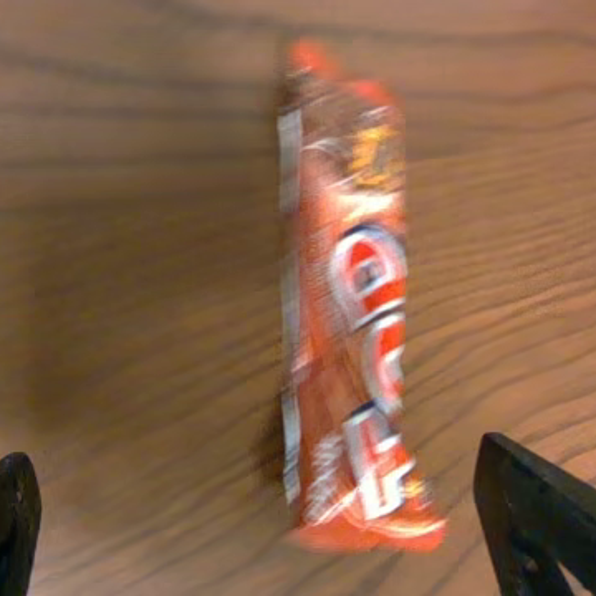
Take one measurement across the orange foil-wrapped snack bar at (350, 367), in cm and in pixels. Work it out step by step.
Physical size ≈ 18.9 cm
Edges: (317, 46), (369, 549)
Apparent size = √((369 - 317)² + (549 - 46)²) = 506 px
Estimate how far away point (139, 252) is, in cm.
18.2
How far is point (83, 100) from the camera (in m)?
0.186
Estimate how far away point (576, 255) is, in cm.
24.3
